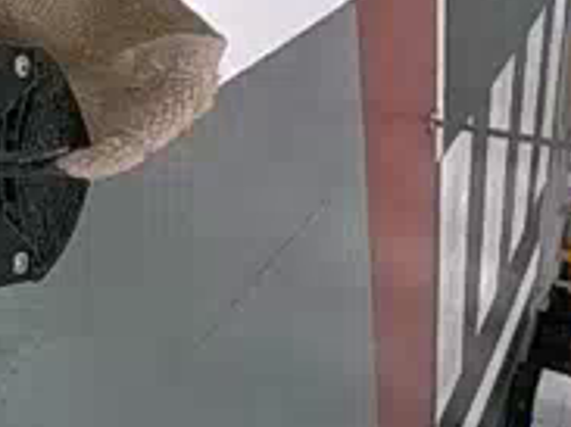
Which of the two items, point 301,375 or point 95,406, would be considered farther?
point 301,375

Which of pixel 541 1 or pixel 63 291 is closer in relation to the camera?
pixel 63 291

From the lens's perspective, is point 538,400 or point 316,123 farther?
point 538,400

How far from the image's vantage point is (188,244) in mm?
1792

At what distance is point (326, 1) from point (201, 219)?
1.379m

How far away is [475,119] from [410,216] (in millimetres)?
1102

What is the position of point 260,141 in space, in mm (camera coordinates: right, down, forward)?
(-71, -213, 1983)

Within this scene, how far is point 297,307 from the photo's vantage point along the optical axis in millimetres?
2467

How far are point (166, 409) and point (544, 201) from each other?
621.9cm

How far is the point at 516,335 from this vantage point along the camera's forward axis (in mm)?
7616

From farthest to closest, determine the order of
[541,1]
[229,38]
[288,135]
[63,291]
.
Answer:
[541,1] → [288,135] → [63,291] → [229,38]

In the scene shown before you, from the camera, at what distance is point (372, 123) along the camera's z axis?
2701mm

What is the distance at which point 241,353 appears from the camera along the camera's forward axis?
218.3 cm

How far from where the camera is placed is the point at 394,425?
156.38 inches

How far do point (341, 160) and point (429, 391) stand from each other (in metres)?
2.555

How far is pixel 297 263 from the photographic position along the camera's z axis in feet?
7.828

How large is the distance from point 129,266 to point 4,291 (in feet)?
1.109

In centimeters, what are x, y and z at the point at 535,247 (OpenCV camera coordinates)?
(277.4, 37.4, 744.7)

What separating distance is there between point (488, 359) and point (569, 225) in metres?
3.148

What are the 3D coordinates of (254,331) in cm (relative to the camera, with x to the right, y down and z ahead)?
(-9.7, 37.6, 222.0)

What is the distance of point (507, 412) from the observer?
27.656 feet

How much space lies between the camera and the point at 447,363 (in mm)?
4868

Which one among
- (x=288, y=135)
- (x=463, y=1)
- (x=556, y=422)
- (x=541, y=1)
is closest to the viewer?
(x=288, y=135)
